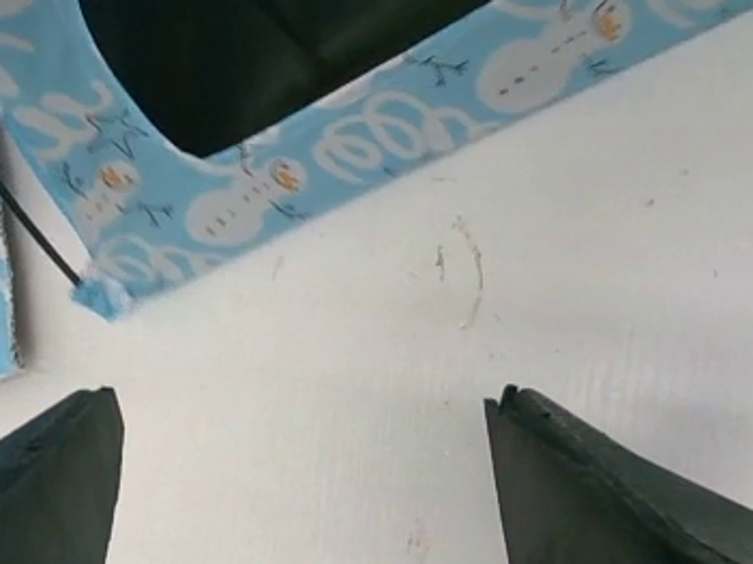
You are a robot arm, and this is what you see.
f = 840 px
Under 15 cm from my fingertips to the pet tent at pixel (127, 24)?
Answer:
No.
